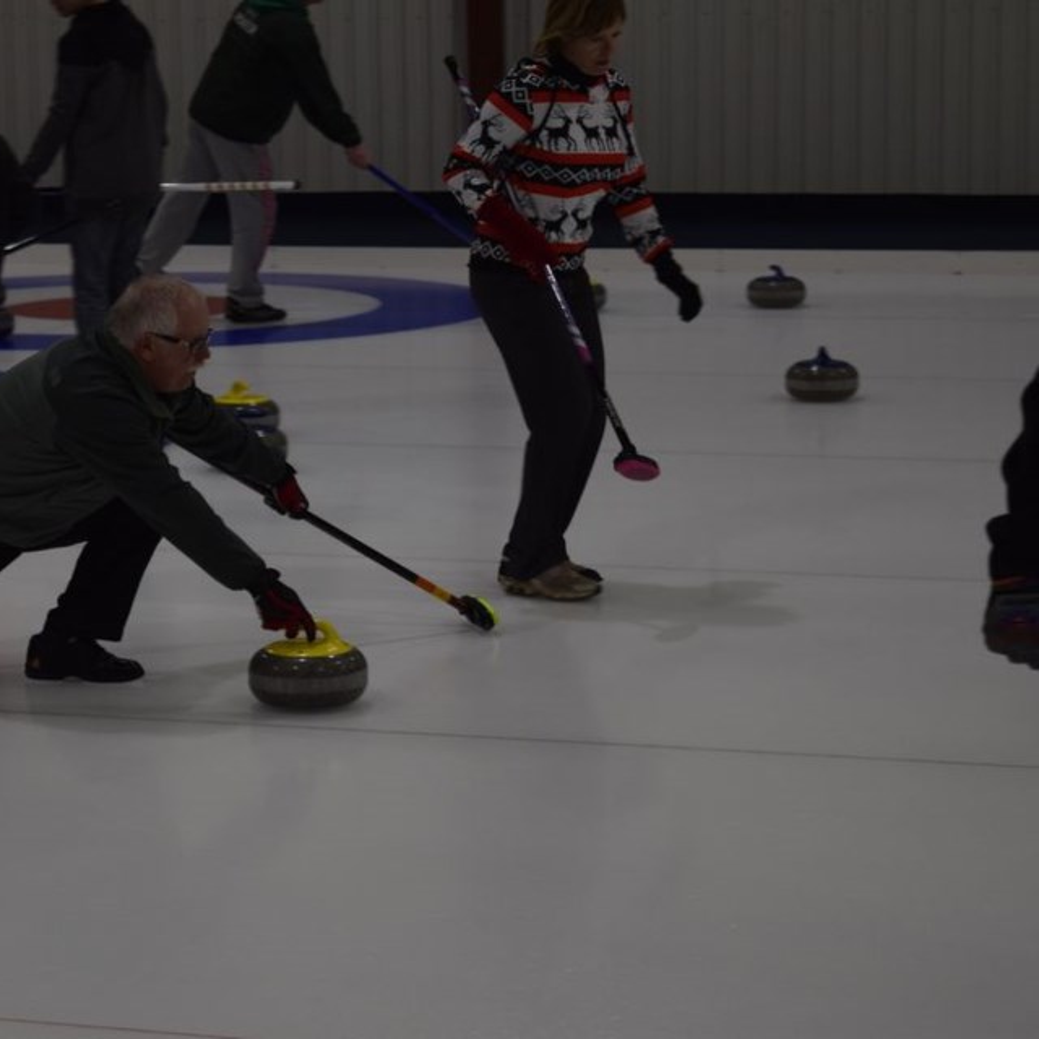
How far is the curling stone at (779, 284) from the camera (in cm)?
2073.5
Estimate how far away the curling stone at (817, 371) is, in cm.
1566.8
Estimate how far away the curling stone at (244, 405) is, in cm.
1369.9
